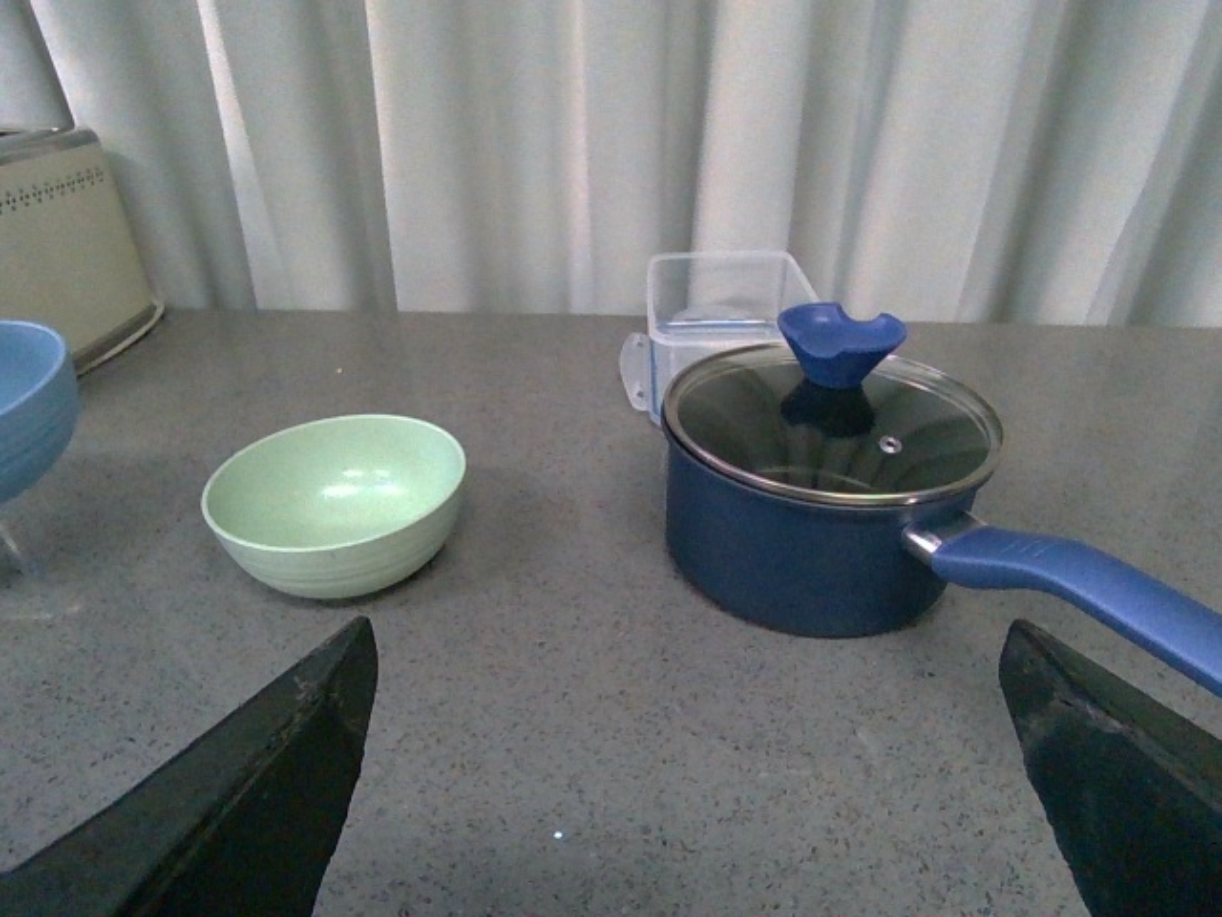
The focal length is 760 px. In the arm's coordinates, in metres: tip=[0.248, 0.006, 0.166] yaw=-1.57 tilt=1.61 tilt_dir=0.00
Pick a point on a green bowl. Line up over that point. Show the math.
Green bowl: at (333, 507)
Going straight down, the gripper lands: below the picture
Offset right in the picture ≈ -0.180 m
Offset up in the picture ≈ 0.307 m
Picture right, in the arm's axes = (cos(yaw), sin(yaw)) = (cos(-1.57), sin(-1.57)) = (0.001, -1.000)
Picture up, in the arm's axes = (-sin(yaw), cos(yaw)) = (1.000, 0.001)
Move = offset right × picture right + offset up × picture up = -0.180 × (0.001, -1.000) + 0.307 × (1.000, 0.001) = (0.307, 0.180) m
New position = tip + move = (0.248, 0.006) + (0.307, 0.180) = (0.555, 0.186) m
Length of the move = √(0.307² + 0.180²) = 0.356 m
Lined up already (within 0.02 m)? 0.356 ≥ 0.02, so no
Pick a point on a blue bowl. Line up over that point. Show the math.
Blue bowl: at (41, 405)
Going straight down, the gripper lands: below the picture
Offset right in the picture ≈ -0.278 m
Offset up in the picture ≈ 0.244 m
Picture right, in the arm's axes = (cos(yaw), sin(yaw)) = (cos(-1.57), sin(-1.57)) = (0.001, -1.000)
Picture up, in the arm's axes = (-sin(yaw), cos(yaw)) = (1.000, 0.001)
Move = offset right × picture right + offset up × picture up = -0.278 × (0.001, -1.000) + 0.244 × (1.000, 0.001) = (0.244, 0.278) m
New position = tip + move = (0.248, 0.006) + (0.244, 0.278) = (0.492, 0.284) m
Length of the move = √(0.244² + 0.278²) = 0.370 m
Lined up already (within 0.02 m)? 0.370 ≥ 0.02, so no
